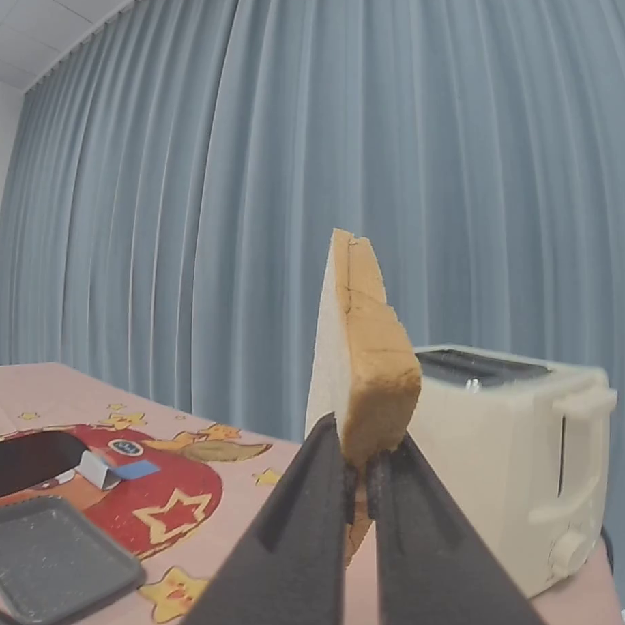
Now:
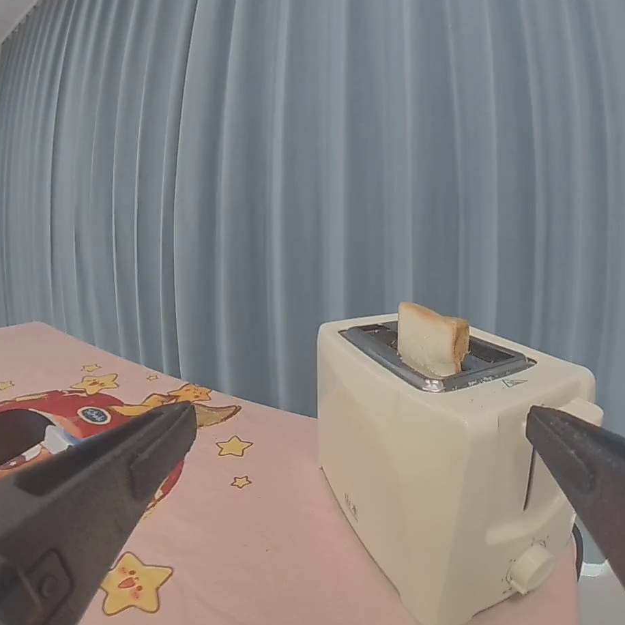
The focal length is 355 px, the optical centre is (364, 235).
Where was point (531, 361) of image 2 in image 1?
[550, 370]
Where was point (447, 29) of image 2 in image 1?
[455, 96]
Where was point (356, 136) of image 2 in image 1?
[373, 195]
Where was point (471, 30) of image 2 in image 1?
[477, 96]
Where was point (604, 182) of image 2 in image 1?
[606, 230]
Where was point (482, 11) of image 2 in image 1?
[486, 79]
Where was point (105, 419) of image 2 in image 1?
[137, 451]
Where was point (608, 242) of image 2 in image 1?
[613, 286]
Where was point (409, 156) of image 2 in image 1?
[423, 213]
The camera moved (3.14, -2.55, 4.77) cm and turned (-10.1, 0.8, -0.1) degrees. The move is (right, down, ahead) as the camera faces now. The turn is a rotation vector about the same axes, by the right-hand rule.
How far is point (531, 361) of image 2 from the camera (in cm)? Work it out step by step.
Same point in image 1: (550, 370)
Lens distortion: too large to triangulate
Depth by eye ≈ 22.3 cm
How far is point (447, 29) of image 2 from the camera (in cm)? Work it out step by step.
Same point in image 1: (455, 96)
Lens distortion: too large to triangulate
Depth by eye ≈ 87.3 cm
